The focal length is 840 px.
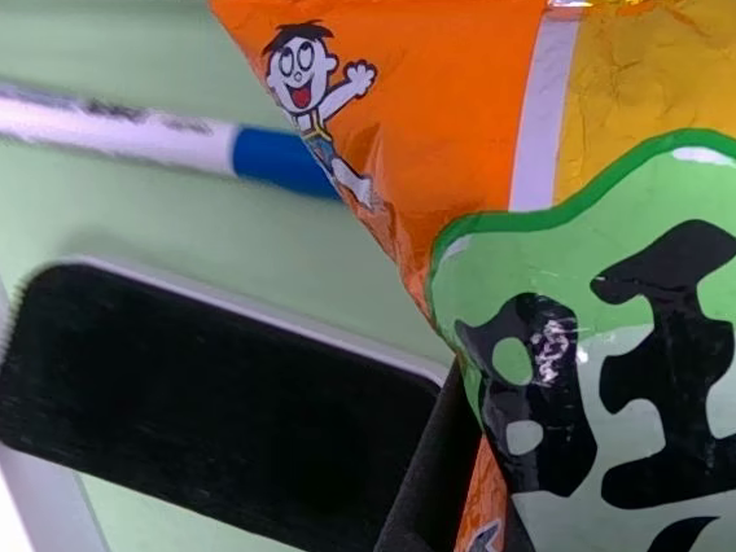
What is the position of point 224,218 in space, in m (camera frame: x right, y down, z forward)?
(-0.042, -0.017, 0.274)

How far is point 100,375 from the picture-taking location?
24.6 centimetres

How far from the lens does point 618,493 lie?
0.066 meters

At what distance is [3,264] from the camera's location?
295 mm

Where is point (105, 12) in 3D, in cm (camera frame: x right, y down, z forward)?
(-7.7, -8.0, 28.4)

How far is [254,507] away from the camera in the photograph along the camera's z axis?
9.15 inches

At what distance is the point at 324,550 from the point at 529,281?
17.8cm

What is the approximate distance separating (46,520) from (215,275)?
0.085 meters

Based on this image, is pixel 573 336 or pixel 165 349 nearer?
pixel 573 336

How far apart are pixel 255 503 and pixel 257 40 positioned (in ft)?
0.564

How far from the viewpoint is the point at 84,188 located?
0.287 m

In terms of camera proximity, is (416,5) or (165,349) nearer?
(416,5)

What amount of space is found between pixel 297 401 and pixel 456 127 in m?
0.167

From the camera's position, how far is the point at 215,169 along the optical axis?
263mm

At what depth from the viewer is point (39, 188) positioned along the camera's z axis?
0.957 feet

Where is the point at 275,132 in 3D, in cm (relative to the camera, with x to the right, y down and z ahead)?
(-2.5, -4.1, 25.8)

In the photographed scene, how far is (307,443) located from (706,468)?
0.173 m

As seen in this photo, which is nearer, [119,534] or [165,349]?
[165,349]

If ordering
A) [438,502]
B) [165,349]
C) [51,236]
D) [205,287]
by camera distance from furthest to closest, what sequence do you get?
[51,236] → [205,287] → [165,349] → [438,502]

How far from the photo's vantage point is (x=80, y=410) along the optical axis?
248 mm

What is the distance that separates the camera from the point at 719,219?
0.201 ft

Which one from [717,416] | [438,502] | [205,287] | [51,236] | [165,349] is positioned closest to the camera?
[717,416]
